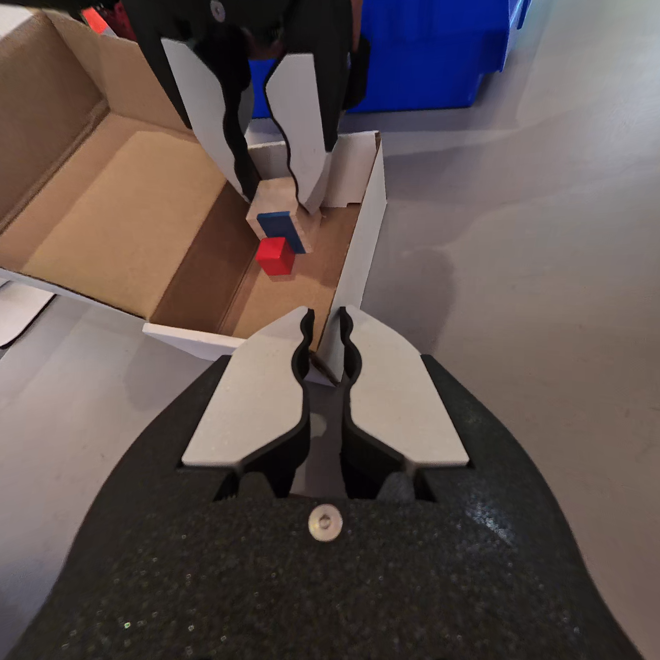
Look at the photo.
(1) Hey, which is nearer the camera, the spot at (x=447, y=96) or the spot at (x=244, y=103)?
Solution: The spot at (x=244, y=103)
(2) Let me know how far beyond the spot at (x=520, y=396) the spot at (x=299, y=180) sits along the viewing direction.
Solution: 2.9 cm
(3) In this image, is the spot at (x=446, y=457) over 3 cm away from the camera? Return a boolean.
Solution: True
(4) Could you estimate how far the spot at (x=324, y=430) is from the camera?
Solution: 15.8 cm
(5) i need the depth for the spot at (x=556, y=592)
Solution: 4.4 cm
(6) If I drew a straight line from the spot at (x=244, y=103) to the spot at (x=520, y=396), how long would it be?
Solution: 22.7 cm
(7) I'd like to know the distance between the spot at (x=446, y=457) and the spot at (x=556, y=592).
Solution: 2.5 cm
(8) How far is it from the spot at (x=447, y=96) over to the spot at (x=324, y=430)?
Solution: 29.1 cm
